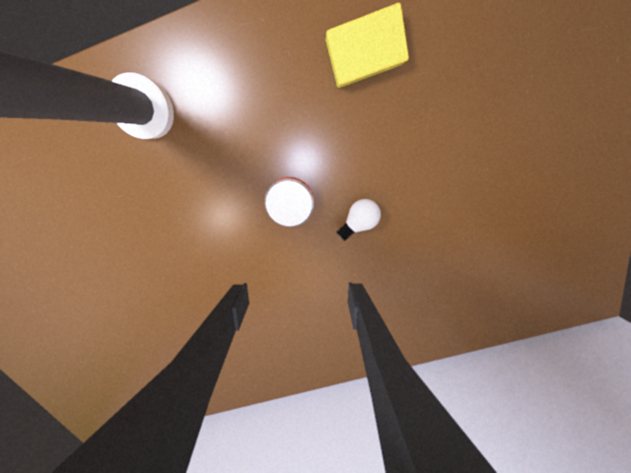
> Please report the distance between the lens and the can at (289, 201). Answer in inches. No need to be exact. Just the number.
16
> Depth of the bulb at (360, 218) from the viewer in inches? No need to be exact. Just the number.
16
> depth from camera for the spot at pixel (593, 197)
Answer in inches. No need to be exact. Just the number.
18
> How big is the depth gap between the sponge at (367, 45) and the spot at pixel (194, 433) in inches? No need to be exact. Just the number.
10
